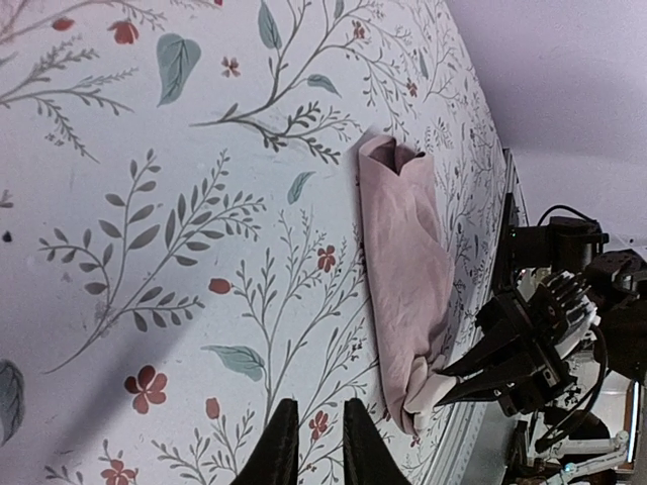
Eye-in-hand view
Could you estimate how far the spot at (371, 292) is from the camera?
20.0cm.
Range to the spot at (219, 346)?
12.5cm.
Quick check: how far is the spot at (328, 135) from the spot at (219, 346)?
11.9cm.
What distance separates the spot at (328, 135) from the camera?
18.0cm.
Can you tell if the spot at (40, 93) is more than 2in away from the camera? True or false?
True.
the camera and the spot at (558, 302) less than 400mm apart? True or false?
True.
